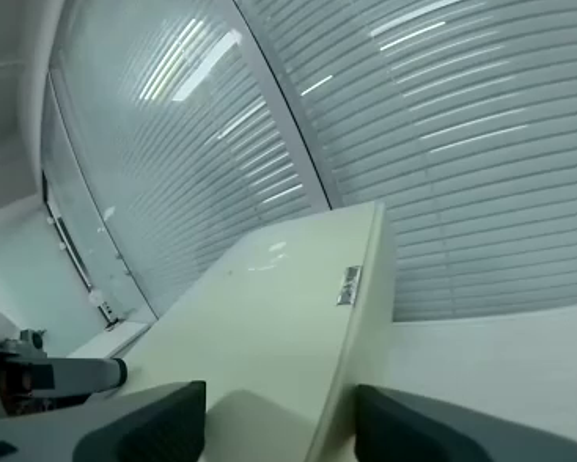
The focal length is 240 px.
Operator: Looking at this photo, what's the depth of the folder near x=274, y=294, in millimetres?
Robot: 125 millimetres
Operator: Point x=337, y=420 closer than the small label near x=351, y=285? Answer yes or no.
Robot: yes
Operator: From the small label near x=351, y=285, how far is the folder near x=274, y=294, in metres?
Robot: 0.041 metres
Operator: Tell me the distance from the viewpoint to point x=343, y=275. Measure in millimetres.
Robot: 119 millimetres
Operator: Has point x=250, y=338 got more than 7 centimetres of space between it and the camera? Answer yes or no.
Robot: yes
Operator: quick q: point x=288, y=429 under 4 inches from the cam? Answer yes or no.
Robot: yes
